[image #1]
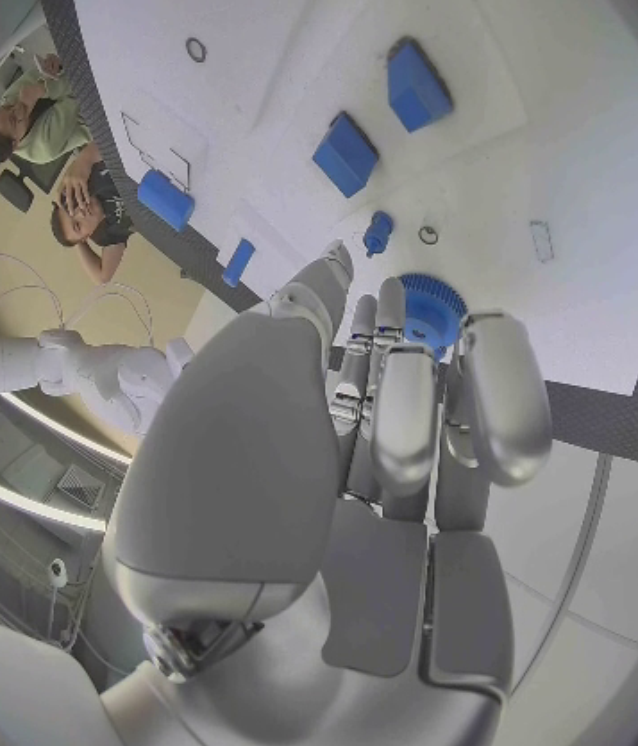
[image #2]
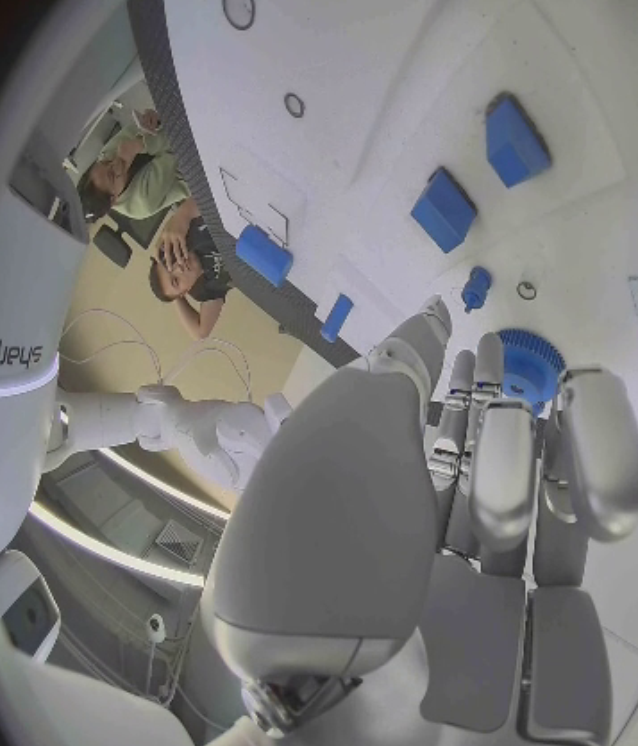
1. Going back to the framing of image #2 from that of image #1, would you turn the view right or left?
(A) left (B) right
A
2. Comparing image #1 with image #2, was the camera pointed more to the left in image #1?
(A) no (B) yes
A
